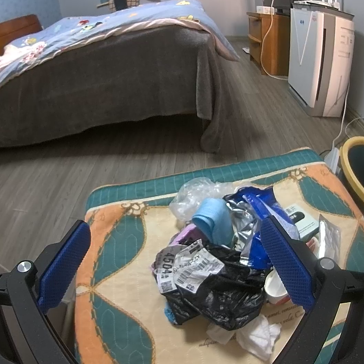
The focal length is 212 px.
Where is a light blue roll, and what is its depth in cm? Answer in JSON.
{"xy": [212, 221], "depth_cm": 27.7}
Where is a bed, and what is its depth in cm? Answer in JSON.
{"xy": [93, 72], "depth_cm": 73.5}
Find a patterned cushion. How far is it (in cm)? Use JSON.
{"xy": [114, 281], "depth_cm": 27.3}
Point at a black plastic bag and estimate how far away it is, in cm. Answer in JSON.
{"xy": [224, 292], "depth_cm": 20.3}
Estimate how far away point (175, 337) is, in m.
0.205
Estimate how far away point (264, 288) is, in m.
0.195
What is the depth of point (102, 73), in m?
0.734
